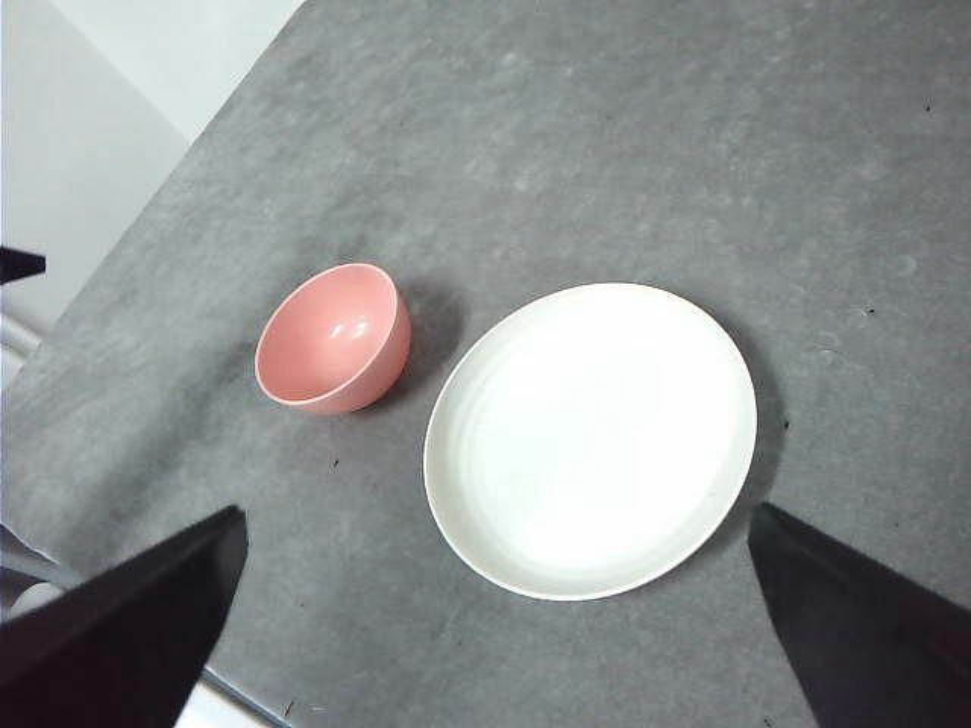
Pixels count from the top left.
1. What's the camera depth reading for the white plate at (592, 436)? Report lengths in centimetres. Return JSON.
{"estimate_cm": 41.5}
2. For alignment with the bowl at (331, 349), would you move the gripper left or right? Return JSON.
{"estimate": "left"}
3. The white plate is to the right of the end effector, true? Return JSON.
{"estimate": true}
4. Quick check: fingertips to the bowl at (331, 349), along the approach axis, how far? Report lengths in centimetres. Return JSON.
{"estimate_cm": 40.7}
